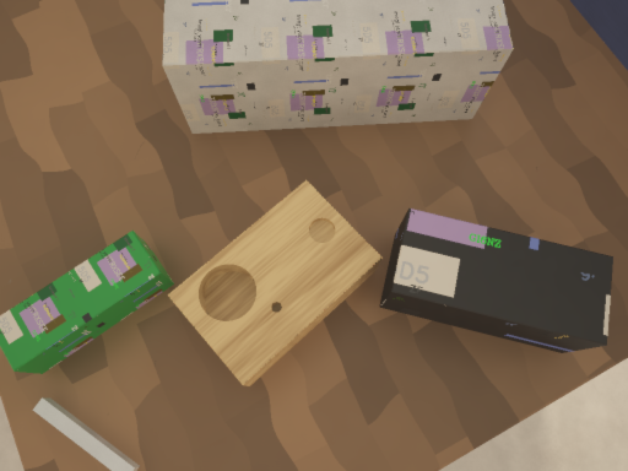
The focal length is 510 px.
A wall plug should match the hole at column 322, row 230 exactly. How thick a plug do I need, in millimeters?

18

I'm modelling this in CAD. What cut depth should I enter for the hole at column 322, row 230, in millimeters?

5

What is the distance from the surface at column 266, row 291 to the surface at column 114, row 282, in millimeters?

101

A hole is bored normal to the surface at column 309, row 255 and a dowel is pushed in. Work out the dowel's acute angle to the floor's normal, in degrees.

0

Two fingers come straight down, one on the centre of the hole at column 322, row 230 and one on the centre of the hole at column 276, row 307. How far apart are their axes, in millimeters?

60

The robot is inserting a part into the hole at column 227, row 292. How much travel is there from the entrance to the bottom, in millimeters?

21

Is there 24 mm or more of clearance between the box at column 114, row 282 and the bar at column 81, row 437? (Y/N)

N.

